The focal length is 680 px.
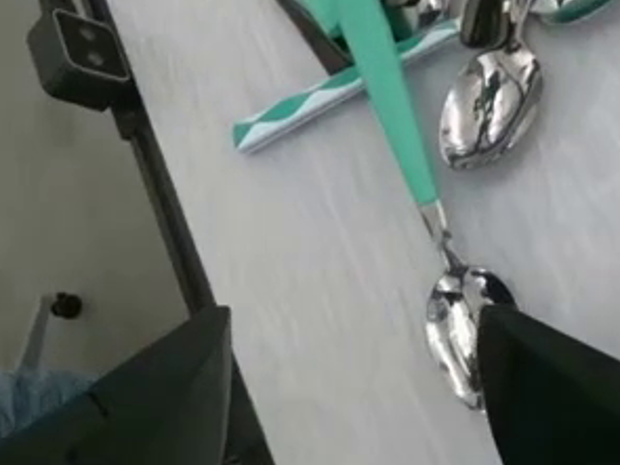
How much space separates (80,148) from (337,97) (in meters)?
1.45

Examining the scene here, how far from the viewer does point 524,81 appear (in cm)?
26.4

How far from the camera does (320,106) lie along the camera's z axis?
313 millimetres

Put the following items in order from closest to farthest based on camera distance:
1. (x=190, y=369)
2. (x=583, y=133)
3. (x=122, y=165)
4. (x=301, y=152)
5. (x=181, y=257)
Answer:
(x=190, y=369)
(x=583, y=133)
(x=301, y=152)
(x=181, y=257)
(x=122, y=165)

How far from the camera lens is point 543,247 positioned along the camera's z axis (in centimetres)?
27.0

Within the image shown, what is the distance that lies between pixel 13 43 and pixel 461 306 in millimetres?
1859

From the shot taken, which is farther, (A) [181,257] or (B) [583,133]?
(A) [181,257]

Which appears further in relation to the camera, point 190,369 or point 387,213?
point 387,213

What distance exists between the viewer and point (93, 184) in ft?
5.24

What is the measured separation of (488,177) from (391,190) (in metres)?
0.04

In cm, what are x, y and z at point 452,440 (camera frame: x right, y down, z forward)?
(5.8, 8.4, 28.1)

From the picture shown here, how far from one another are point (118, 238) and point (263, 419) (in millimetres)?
1279

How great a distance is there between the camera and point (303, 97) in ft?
1.04

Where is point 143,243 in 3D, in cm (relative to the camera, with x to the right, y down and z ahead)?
(-36.9, 2.3, 149.4)

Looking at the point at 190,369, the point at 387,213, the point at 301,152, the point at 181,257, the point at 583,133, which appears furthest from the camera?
the point at 181,257

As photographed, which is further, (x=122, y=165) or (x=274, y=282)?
(x=122, y=165)

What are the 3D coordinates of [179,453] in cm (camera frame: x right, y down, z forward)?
(-1.4, 2.4, 7.4)

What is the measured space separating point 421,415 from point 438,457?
1.8 cm

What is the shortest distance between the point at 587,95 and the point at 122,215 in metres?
1.37

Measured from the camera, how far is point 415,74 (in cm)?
30.0

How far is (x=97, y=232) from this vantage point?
1.57 m

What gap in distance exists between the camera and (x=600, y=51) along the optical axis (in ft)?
0.87

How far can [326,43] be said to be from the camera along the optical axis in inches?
12.62
